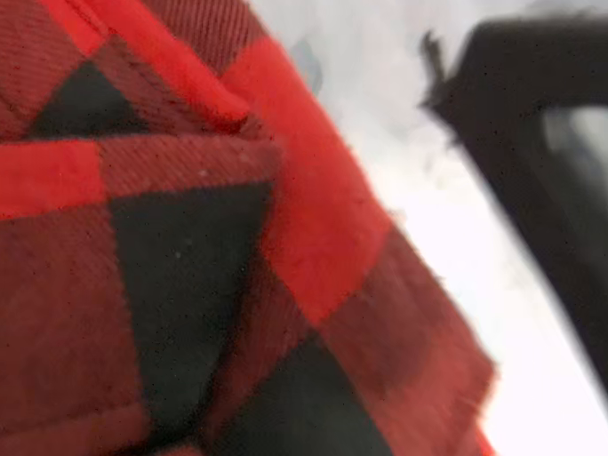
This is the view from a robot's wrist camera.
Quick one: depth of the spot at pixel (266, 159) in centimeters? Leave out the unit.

10.0

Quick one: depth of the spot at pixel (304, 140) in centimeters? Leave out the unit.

10.5

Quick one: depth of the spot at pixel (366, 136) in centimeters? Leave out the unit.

16.1

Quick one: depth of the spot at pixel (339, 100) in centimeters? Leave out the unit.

15.7

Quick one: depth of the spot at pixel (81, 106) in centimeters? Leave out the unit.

9.8

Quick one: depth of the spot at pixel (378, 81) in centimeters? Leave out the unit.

16.4

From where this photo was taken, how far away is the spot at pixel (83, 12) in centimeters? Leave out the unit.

10.0

